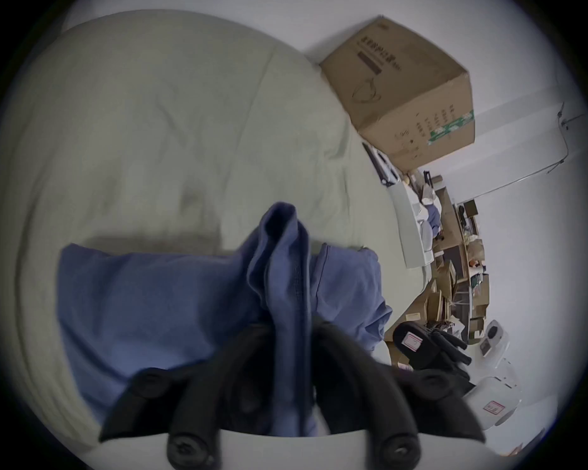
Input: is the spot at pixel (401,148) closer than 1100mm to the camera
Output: yep
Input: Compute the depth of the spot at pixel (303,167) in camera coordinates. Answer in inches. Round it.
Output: approx. 11in
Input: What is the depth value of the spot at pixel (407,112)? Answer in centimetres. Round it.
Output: approx. 43cm
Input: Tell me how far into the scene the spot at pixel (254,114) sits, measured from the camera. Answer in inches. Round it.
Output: approx. 9in
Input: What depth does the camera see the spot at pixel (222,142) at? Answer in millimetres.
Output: approx. 193mm
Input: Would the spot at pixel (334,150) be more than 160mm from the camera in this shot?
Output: yep
